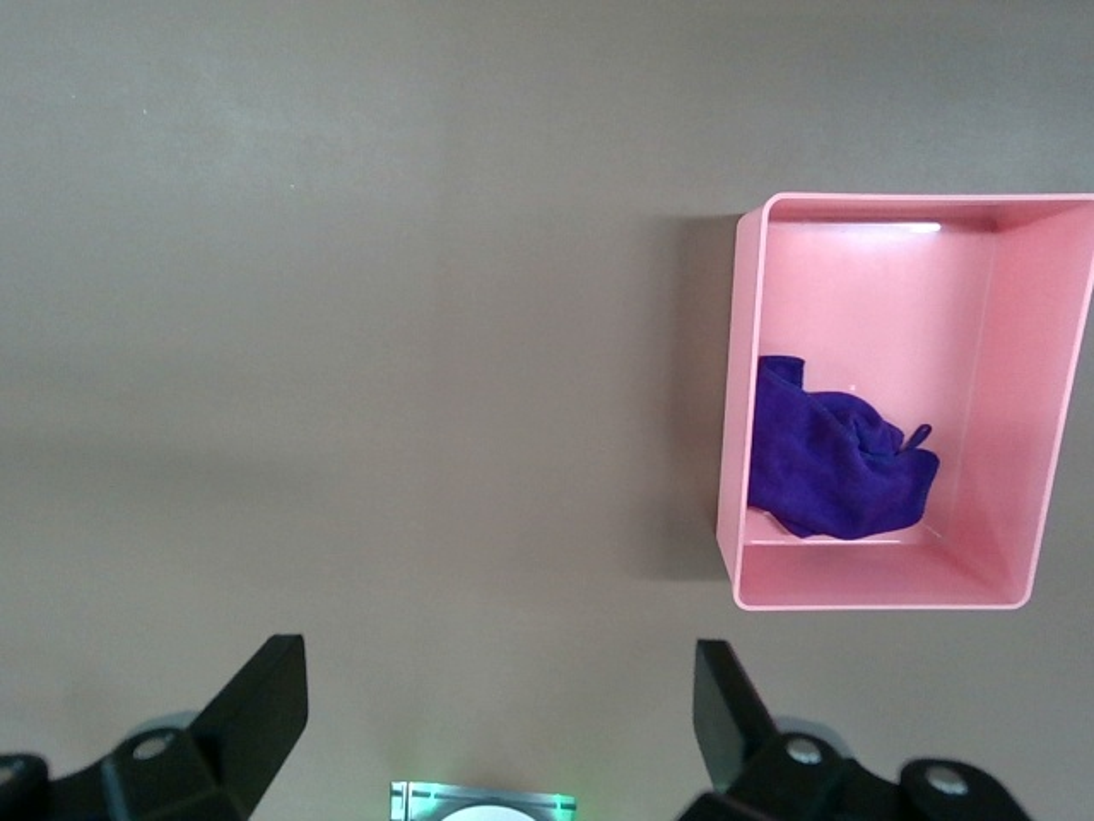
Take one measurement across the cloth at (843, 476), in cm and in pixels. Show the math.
True size ≈ 12.8 cm
Edge pixels: (839, 537), (850, 395)
Size in pixels = √((850 − 839)² + (537 − 395)²) = 142 px
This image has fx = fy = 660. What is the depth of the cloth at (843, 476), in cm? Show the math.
Depth = focal length × true size ÷ size in pixels = 660 × 12.8 ÷ 142 = 59.5 cm
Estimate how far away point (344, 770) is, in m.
0.694
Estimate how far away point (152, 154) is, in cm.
54.4
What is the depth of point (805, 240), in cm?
55.7
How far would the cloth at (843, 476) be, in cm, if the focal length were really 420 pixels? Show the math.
Depth = focal length × true size ÷ size in pixels = 420 × 12.8 ÷ 142 = 37.9 cm
